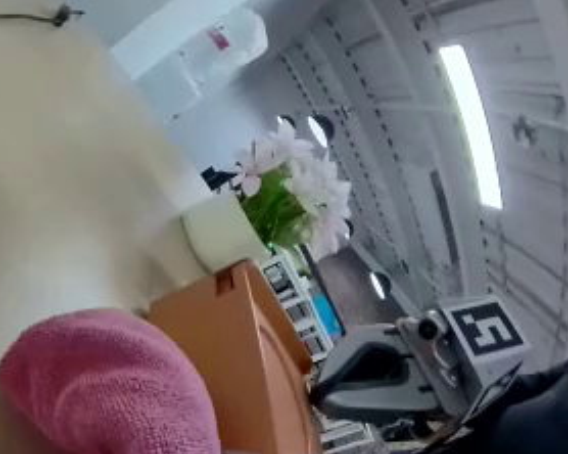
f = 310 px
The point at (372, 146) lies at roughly 500 cm from the camera.
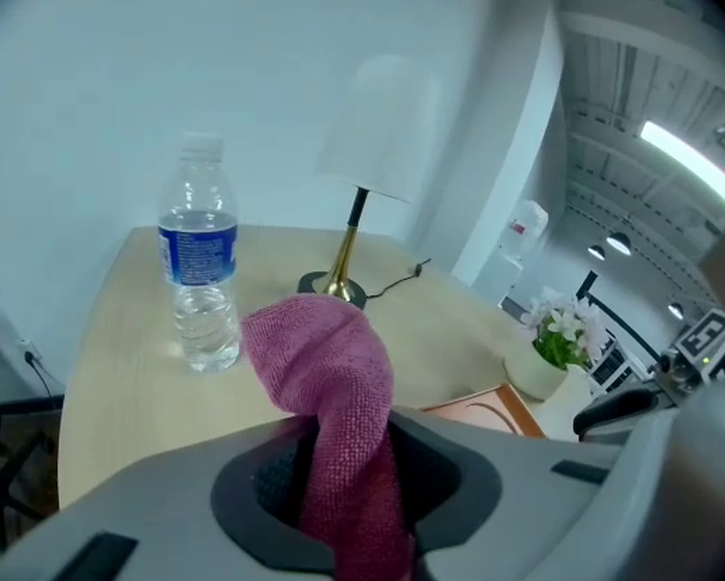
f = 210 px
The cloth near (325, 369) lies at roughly 9 cm from the camera.
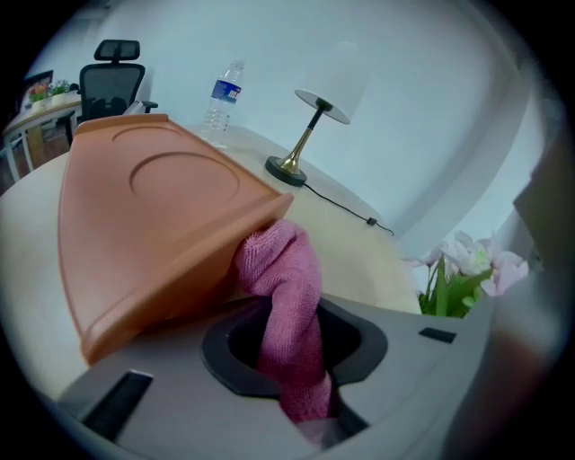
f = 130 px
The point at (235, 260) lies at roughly 9 cm from the camera.
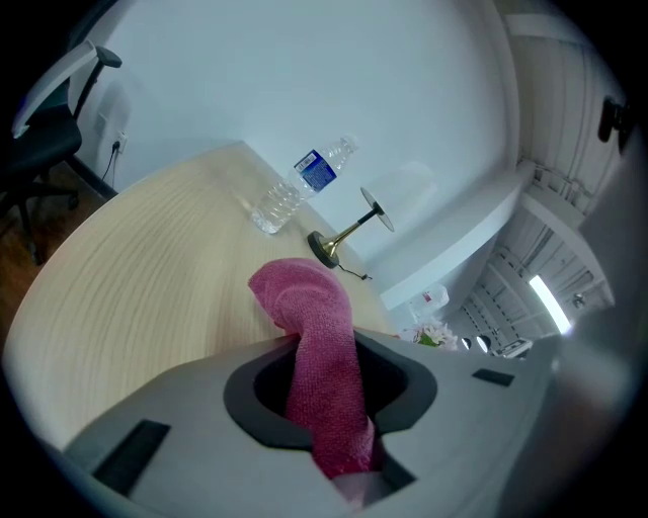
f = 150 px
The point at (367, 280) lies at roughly 82 cm from the camera.
